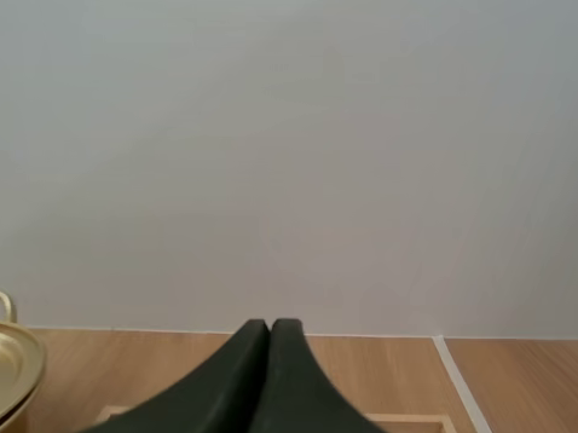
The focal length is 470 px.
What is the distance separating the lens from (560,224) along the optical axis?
45.2cm

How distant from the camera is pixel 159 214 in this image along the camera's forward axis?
1.538 feet

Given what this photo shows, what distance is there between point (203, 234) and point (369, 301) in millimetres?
185

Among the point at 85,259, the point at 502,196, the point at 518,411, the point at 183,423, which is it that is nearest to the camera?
the point at 183,423

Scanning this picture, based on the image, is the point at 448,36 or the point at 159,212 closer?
the point at 448,36

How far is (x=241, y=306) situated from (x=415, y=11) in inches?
13.07

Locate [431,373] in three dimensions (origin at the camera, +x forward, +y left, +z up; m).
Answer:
(0.440, -0.136, -0.150)

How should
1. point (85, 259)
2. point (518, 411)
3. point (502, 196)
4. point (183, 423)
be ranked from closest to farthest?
point (183, 423), point (518, 411), point (502, 196), point (85, 259)

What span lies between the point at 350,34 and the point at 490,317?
328 mm

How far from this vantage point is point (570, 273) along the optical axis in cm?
47.0

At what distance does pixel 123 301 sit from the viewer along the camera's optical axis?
50.5 centimetres

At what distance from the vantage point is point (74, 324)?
518mm

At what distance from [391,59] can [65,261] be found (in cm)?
37.5

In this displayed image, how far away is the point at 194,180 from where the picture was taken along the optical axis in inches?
17.90

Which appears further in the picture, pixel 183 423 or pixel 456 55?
pixel 456 55

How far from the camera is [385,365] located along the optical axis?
45.0cm

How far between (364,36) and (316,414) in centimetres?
38.3

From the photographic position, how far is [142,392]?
409mm

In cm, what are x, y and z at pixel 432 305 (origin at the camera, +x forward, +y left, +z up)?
(49.1, -15.3, -9.5)

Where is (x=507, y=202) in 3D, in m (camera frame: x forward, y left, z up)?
(0.446, -0.216, 0.014)

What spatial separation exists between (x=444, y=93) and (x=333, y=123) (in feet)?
0.342

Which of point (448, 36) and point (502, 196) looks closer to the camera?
point (448, 36)

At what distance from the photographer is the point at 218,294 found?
498 millimetres
